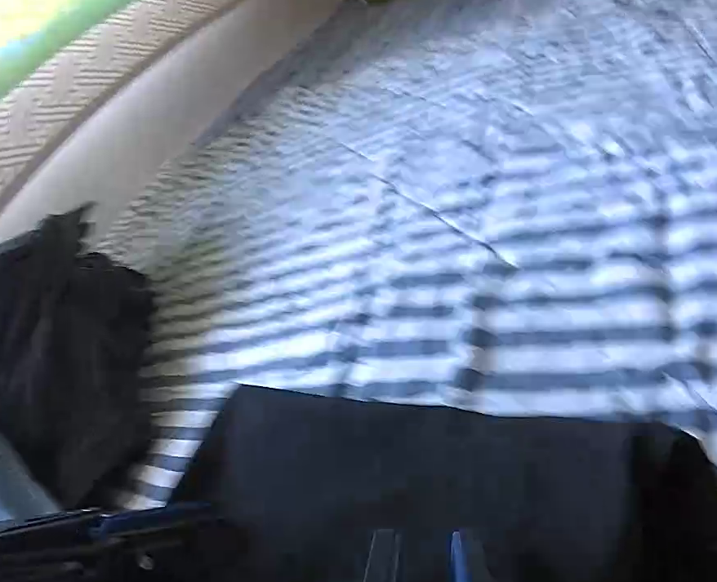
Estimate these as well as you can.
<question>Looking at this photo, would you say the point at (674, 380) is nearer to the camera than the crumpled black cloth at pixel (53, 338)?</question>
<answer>yes</answer>
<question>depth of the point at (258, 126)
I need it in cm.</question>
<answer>approx. 75.4 centimetres</answer>
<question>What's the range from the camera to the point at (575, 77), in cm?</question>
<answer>approx. 35.9 centimetres</answer>
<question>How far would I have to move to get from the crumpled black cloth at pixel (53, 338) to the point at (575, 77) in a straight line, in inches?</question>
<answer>approx. 17.6 inches</answer>
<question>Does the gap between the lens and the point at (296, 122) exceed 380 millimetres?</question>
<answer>yes</answer>
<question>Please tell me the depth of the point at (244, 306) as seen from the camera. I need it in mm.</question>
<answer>approx. 369 millimetres</answer>
